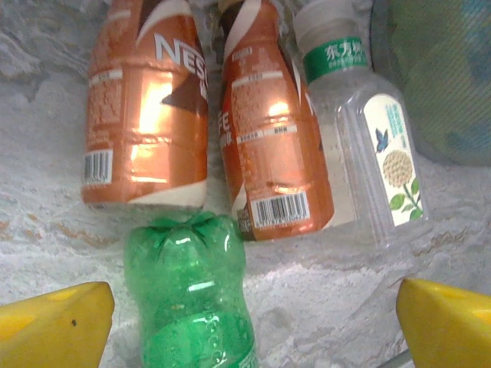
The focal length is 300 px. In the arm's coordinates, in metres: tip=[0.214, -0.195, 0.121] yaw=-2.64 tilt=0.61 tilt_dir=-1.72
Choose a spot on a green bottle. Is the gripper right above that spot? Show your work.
Green bottle: at (192, 299)
Where the gripper would land: (208, 261)
Gap right in the picture ≈ -0.007 m
Gap up in the picture ≈ -0.018 m
Picture right, in the arm's axes = (cos(yaw), sin(yaw)) = (cos(-2.64), sin(-2.64)) = (-0.877, -0.481)
Picture up, in the arm's axes = (-sin(yaw), cos(yaw)) = (0.481, -0.877)
Move = gap right × picture right + gap up × picture up = -0.007 × (-0.877, -0.481) + (-0.018) × (0.481, -0.877) = (-0.003, 0.019) m
Goal = tip + move = (0.214, -0.195) + (-0.003, 0.019) = (0.211, -0.176) m
Length of the move = √((-0.003)² + 0.019²) = 0.019 m
Lined up (within 0.02 m)? 0.019 < 0.02, so yes
